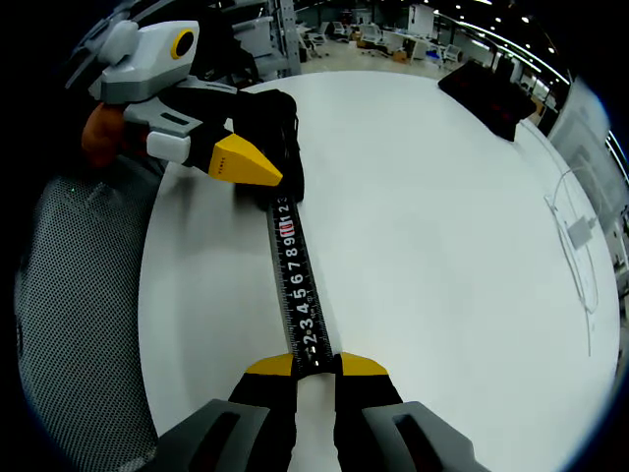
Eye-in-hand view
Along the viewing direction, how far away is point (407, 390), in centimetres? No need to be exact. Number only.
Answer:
11
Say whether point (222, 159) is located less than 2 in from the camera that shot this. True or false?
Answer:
False
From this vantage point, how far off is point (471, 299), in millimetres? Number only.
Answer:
128
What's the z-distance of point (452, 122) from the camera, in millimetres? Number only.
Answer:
226
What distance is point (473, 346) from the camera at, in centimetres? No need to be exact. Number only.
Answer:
11
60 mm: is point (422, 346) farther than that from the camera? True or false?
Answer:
True
